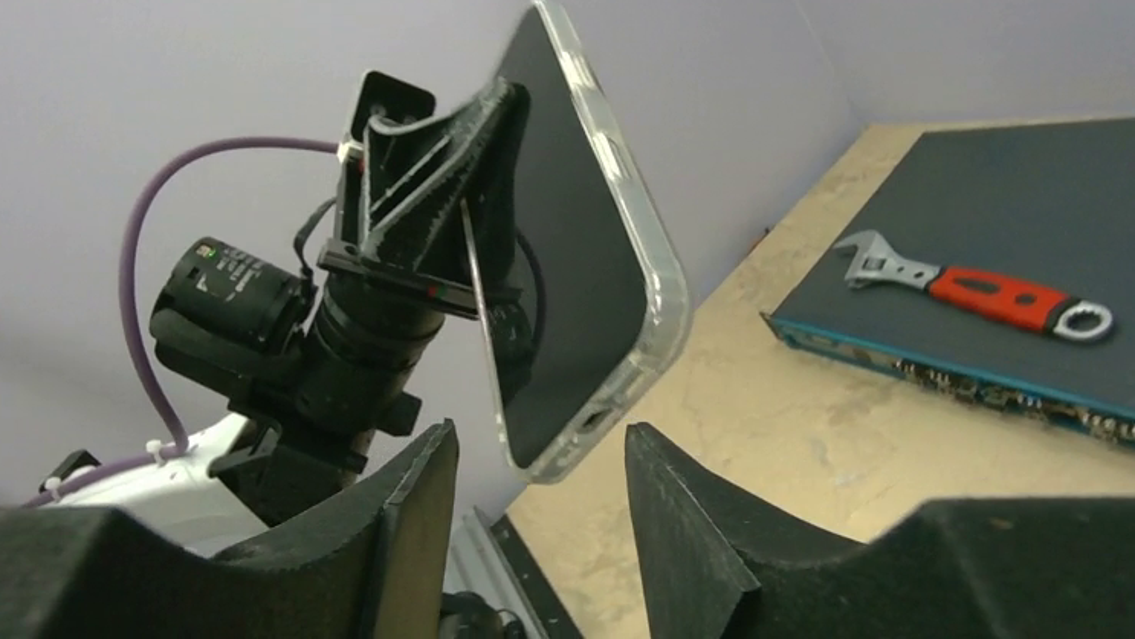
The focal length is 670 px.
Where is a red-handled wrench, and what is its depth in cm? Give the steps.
Position in the image: (1013, 301)
Endpoints: (854, 256), (1112, 320)
Span in pixels = sqrt((1112 - 854)**2 + (320 - 256)**2) = 266 px
Real span ~ 21.3 cm
Distance from the camera = focal length * real span / span in pixels = 670 * 21.3 / 266 = 53.7 cm
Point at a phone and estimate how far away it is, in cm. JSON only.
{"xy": [585, 329], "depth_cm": 15.2}
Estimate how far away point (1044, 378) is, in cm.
44.5
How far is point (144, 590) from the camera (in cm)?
3.5
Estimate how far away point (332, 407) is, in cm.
32.9
